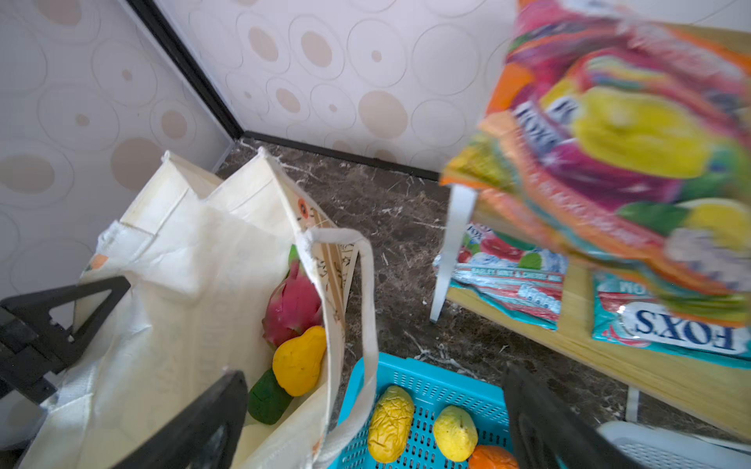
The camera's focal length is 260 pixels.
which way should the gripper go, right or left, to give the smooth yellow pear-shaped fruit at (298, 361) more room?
Right

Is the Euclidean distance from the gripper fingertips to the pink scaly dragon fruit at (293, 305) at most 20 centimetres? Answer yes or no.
No

